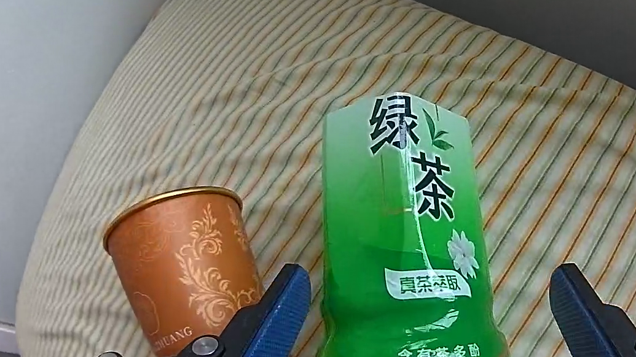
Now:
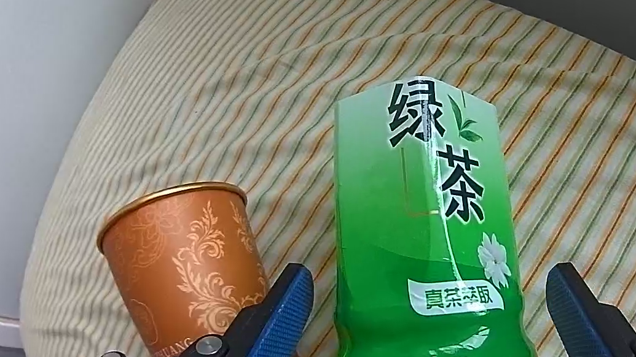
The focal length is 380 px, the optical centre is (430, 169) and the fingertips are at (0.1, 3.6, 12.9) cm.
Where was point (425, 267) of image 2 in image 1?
[399, 257]
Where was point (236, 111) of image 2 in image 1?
[233, 124]
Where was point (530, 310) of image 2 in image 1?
[502, 305]
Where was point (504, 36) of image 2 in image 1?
[481, 55]
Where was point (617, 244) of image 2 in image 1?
[585, 245]
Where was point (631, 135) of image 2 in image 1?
[599, 144]
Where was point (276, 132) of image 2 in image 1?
[270, 144]
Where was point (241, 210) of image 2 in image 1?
[237, 213]
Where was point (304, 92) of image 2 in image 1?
[295, 108]
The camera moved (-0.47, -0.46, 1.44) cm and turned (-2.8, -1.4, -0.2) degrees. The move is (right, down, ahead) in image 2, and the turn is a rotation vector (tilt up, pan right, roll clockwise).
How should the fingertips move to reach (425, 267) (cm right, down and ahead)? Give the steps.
Same point in image 1: (399, 257)
Lens distortion: small
Corrected for the turn = (399, 257) rotated by (2.8, 1.4, 0.2) degrees = (408, 237)
Parallax in y = 237 - 267 = -30 px
Pixels from centre = 237 - 169 = 68 px
Depth = (focal length × move down - pixels from centre × move ahead) / parallax = (380 × (-0.46) - 68 × 1.44) / (-30) = (-174.8 - 97.92) / (-30) = -272.72 / (-30) = 9.1 cm
Right of the camera = (x - centre x) × depth / focal length = (425 - 430) × 9.1 / 380 = -0.1 cm
Down from the camera = (y - centre y) × depth / focal length = (267 - 169) × 9.1 / 380 = 2.3 cm
From the fingertips = (right, down, depth) - fingertips = (-0.1, 2.3, 9.1) - (0.1, 3.6, 12.9) = (-0.2, -1.3, -3.8) cm
If I closed now, would that point be between the fingertips? no
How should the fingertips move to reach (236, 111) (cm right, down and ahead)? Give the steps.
Same point in image 1: (233, 124)
Lens distortion: too large to triangulate
Estimated depth ≈ 18.6 cm
Right of the camera ≈ -10.6 cm
Down from the camera ≈ -3.1 cm
From the fingertips = (right, down, depth) - fingertips = (-10.6, -3.1, 18.6) - (0.1, 3.6, 12.9) = (-10.7, -6.7, 5.7) cm
If I closed now, would that point be between the fingertips? no
